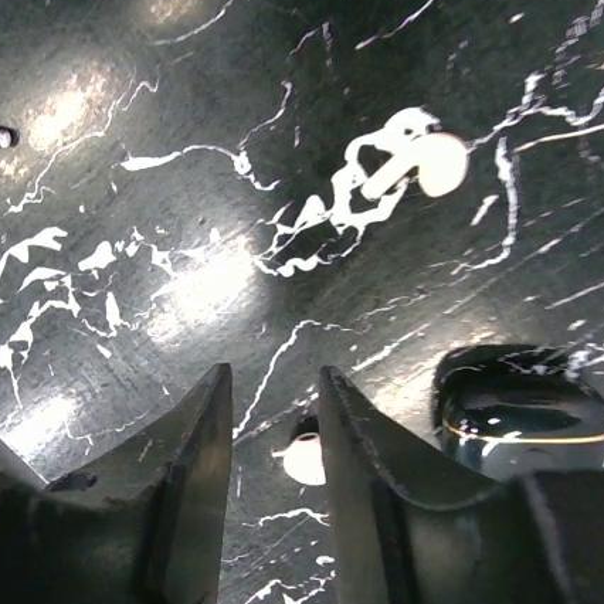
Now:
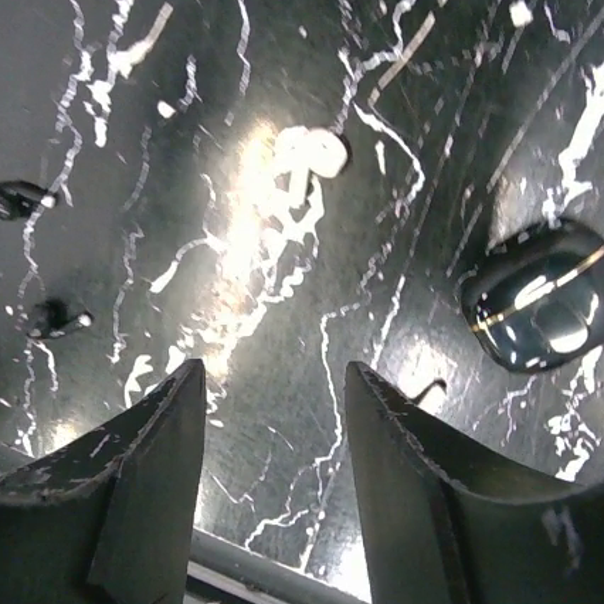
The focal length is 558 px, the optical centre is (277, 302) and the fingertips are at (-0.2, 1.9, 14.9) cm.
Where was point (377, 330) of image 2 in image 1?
[349, 364]
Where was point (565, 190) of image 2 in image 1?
[602, 351]
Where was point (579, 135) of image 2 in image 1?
out of view
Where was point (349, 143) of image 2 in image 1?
[467, 173]
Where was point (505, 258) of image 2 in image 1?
[518, 382]
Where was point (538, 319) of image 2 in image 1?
[520, 459]
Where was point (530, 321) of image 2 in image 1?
[513, 457]
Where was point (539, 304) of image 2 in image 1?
[529, 447]
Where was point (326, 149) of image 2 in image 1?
[448, 166]
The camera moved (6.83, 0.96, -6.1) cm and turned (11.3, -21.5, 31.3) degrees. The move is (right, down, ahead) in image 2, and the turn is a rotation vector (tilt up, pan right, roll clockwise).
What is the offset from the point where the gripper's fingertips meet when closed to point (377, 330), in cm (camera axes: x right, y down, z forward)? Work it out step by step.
In image 1: (349, 364)
Lens distortion: small
Without the rotation = (349, 364) rotated by (-11.3, 21.5, -31.3) degrees = (641, 373)
Shift in x = 641 - 377 = 264 px
Pixels from centre = 641 - 277 = 364 px
Depth = (focal length * move right - pixels from centre * move ahead) / shift = (558 * 6.83 - 364 * (-6.1)) / 264 = (3811.14 - (-2220.4)) / 264 = 6031.54 / 264 = 22.8 cm
Right of the camera = (x - centre x) * depth / focal length = (377 - 277) * 22.8 / 558 = 4.1 cm
Down from the camera = (y - centre y) * depth / focal length = (330 - 302) * 22.8 / 558 = 1.1 cm
Offset = (right, down, depth) - fingertips = (4.1, 1.1, 22.8) - (-0.2, 1.9, 14.9) = (4.3, -0.8, 7.9) cm
Would the fingertips close on that exact spot? no
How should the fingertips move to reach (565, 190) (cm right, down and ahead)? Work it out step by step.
In image 1: (602, 351)
Lens distortion: small
Without the rotation = (602, 351) rotated by (-11.3, 21.5, -31.3) degrees = (976, 180)
Shift in x = 976 - 565 = 411 px
Pixels from centre = 976 - 277 = 699 px
Depth = (focal length * move right - pixels from centre * move ahead) / shift = (558 * 6.83 - 699 * (-6.1)) / 411 = (3811.14 - (-4263.9)) / 411 = 8075.04 / 411 = 19.6 cm
Right of the camera = (x - centre x) * depth / focal length = (565 - 277) * 19.6 / 558 = 10.1 cm
Down from the camera = (y - centre y) * depth / focal length = (190 - 302) * 19.6 / 558 = -3.9 cm
Offset = (right, down, depth) - fingertips = (10.1, -3.9, 19.6) - (-0.2, 1.9, 14.9) = (10.3, -5.8, 4.7) cm
Would the fingertips close on that exact spot? no
